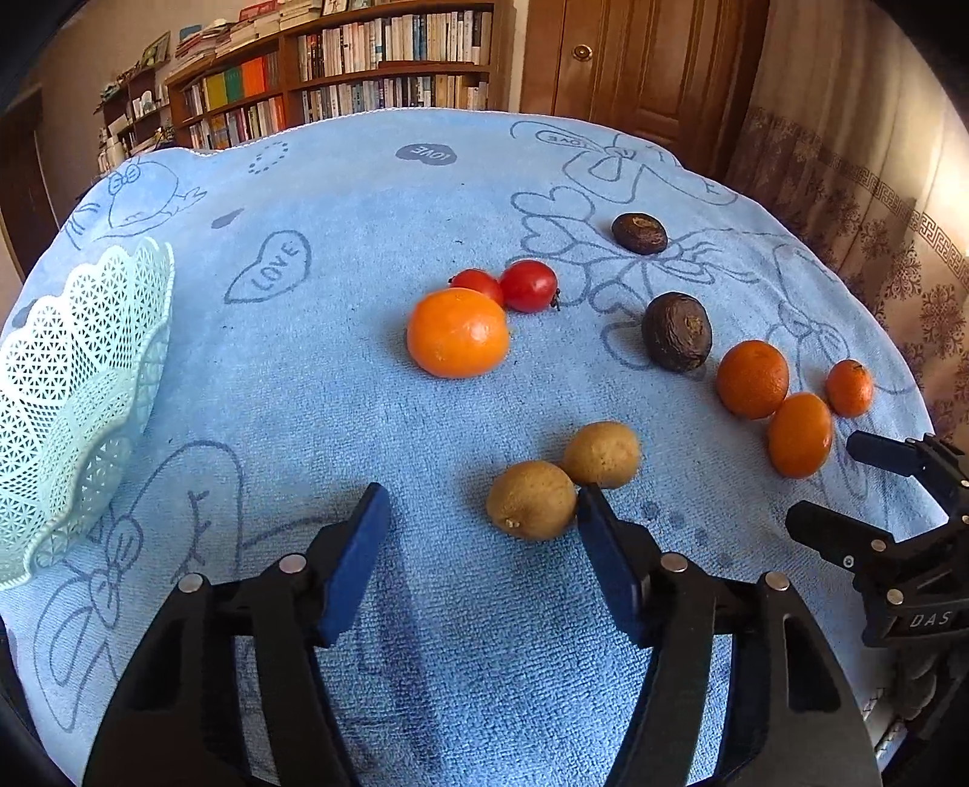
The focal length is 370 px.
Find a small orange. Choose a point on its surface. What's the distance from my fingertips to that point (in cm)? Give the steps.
Where the fingertips would meet: pixel (479, 493), depth ≈ 13.1 cm
Small orange: pixel (455, 329), depth ≈ 13.7 cm
Forward = object depth − fingertip depth = 13.7 − 13.1 = 0.6 cm
Right of the fingertips ≈ -0.9 cm
Down from the fingertips ≈ -6.0 cm
Total distance = √(forward² + right² + down²) = √(0.6² + (-0.9)² + (-6.0)²) = 6.1 cm
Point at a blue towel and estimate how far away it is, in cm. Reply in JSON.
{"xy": [482, 665], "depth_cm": 8.8}
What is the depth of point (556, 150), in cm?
36.9
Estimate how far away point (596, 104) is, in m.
0.994
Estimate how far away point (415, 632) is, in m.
0.093
